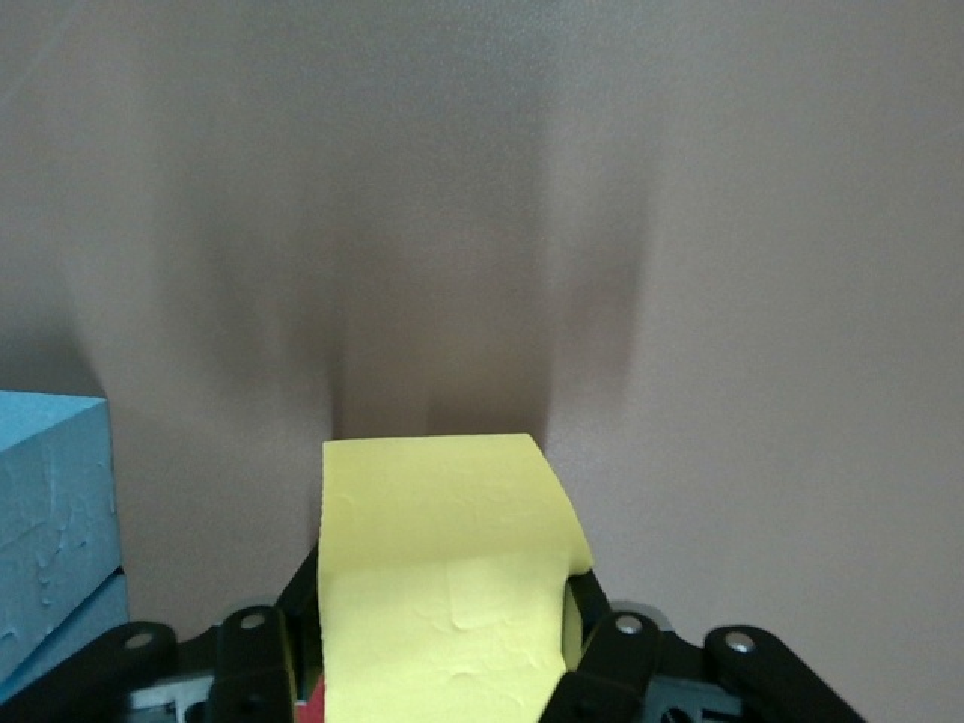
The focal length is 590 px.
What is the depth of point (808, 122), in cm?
16.9
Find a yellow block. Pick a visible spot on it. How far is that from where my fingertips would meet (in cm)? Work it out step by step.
Where the fingertips would meet: pixel (450, 588), depth ≈ 16.4 cm
Yellow block: pixel (454, 541), depth ≈ 13.1 cm
Ahead = object depth - fingertip depth = 13.1 - 16.4 = -3.3 cm
Right of the fingertips ≈ 0.3 cm
Down from the fingertips ≈ -2.3 cm
Distance = sqrt(ahead^2 + right^2 + down^2) = sqrt((-3.3)^2 + 0.3^2 + (-2.3)^2) = 4.0 cm
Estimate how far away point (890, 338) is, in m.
0.187
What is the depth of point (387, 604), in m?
0.126
